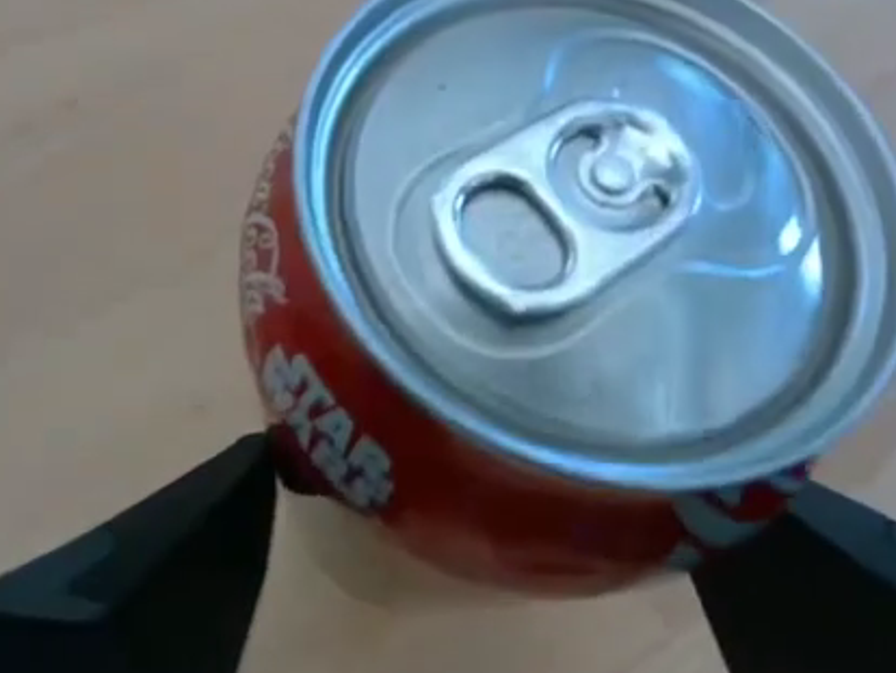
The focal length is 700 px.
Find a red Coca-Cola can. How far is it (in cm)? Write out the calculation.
Location: (578, 243)
Opposite edges: (300, 114), (846, 432)
Span in pixels = √((846 − 300)² + (432 − 114)²) = 632 px
True span ≈ 7.1 cm
Distance = focal length × true span ÷ span in pixels = 700 × 7.1 ÷ 632 = 7.9 cm
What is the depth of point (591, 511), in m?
0.07
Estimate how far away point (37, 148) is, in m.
0.20
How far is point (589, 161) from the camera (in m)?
0.08
